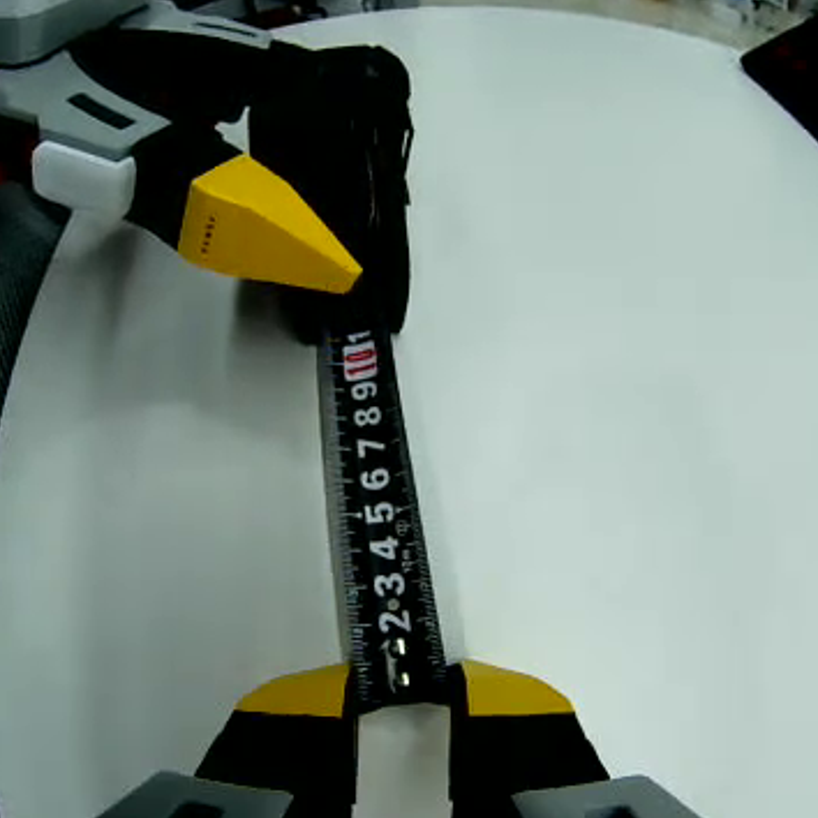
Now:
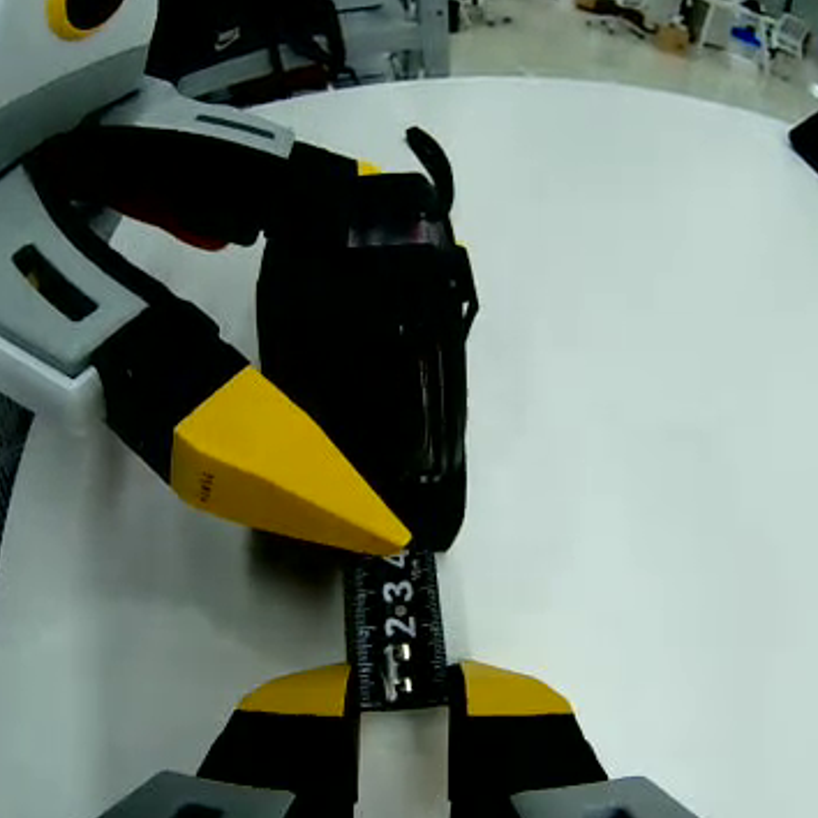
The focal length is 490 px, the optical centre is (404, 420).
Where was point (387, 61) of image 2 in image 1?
[358, 2]
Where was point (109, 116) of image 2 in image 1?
[126, 23]
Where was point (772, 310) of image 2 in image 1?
[707, 188]
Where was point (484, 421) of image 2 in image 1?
[440, 255]
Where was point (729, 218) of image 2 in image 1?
[671, 119]
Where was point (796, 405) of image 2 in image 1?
[727, 259]
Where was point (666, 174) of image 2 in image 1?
[614, 84]
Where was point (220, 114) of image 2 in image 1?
[213, 22]
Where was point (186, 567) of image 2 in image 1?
[180, 384]
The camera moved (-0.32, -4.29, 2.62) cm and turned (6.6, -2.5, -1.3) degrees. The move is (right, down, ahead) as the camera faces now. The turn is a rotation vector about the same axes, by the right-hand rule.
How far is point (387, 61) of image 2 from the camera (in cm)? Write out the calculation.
Same point in image 1: (358, 2)
Lens distortion: too large to triangulate
Depth ≈ 87.2 cm
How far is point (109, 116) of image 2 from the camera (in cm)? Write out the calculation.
Same point in image 1: (126, 23)
Lens distortion: too large to triangulate
Depth ≈ 12.3 cm
